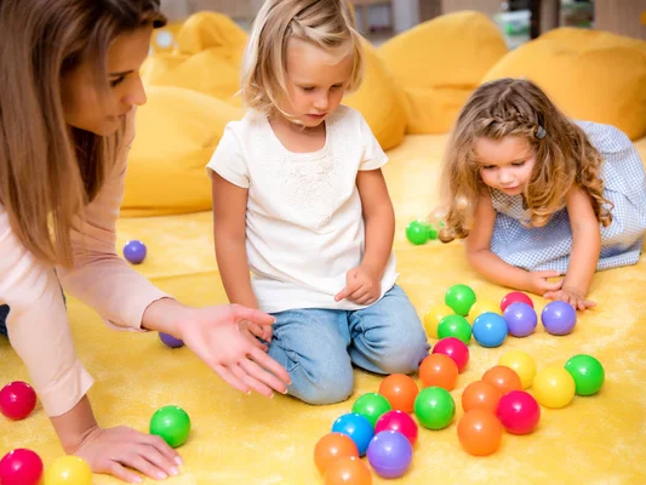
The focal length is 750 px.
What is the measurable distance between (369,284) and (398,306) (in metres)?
0.07

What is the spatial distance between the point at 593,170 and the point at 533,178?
15 cm

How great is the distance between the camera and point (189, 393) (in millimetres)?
1362

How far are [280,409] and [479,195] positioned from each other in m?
0.72

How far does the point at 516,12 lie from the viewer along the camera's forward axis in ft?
19.4

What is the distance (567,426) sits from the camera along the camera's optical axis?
1.16 m

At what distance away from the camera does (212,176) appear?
143 centimetres

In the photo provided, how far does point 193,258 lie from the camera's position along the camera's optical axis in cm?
202

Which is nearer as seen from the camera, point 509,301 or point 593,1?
point 509,301

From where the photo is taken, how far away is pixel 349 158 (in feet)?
4.78

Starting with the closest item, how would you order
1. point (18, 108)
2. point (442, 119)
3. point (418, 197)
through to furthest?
point (18, 108), point (418, 197), point (442, 119)

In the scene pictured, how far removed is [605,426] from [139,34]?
0.89 m

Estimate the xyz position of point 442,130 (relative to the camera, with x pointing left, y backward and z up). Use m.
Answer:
(-0.50, -3.11, 0.47)

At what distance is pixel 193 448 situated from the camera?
119cm

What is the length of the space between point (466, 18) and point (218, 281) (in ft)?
6.43

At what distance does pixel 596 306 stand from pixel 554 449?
0.55 metres

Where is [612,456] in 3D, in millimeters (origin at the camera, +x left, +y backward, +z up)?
(-414, -1073, -306)

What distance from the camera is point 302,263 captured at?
144cm

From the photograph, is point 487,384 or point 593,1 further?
point 593,1

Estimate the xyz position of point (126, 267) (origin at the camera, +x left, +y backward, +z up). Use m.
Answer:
(0.34, -1.30, -0.04)

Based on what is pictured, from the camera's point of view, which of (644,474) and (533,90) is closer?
(644,474)

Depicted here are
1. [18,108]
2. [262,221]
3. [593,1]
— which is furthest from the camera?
[593,1]

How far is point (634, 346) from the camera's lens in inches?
55.0
